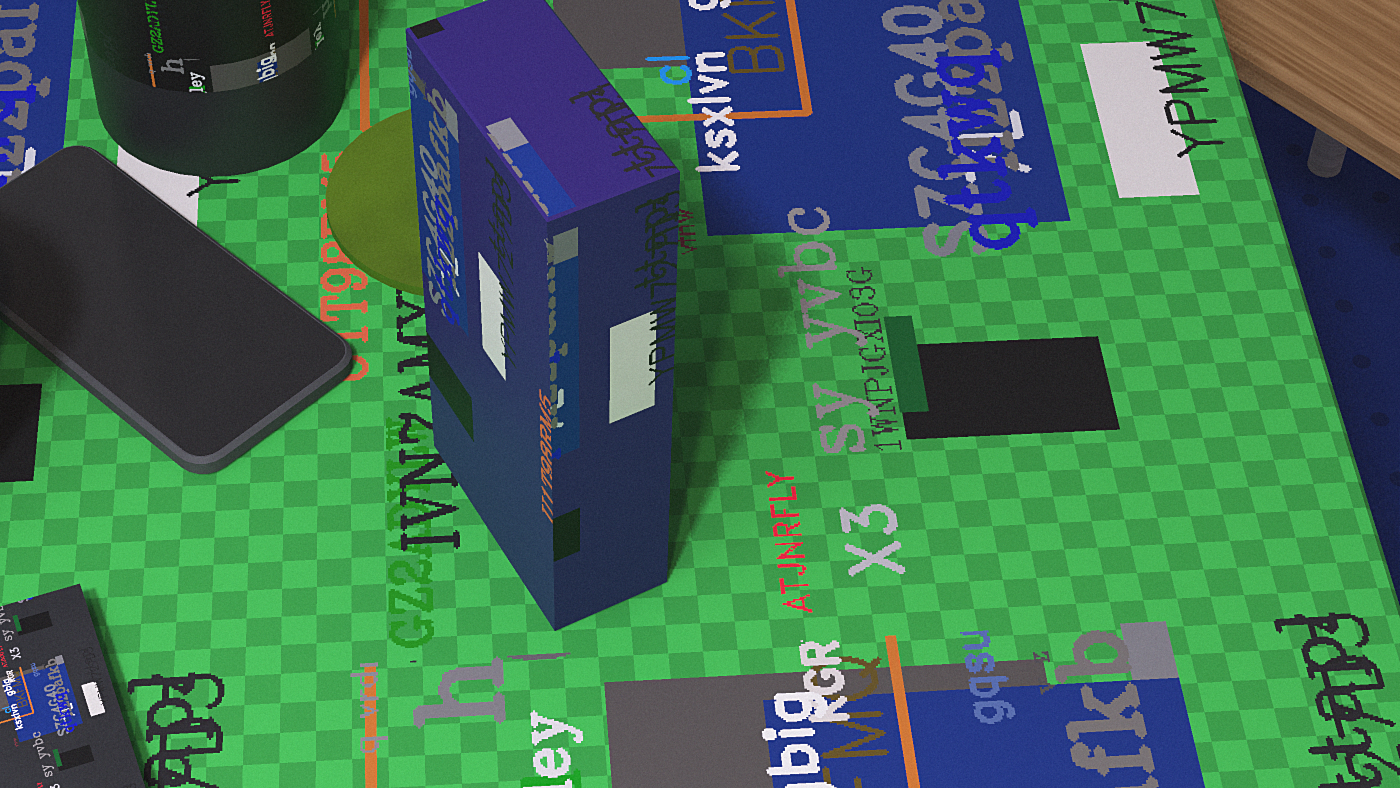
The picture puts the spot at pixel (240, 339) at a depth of 90.9 cm.
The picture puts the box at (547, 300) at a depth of 73.4 cm.
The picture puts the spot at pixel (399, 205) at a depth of 95.7 cm.
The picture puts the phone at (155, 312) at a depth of 91.6 cm.
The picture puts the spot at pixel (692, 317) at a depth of 93.2 cm.
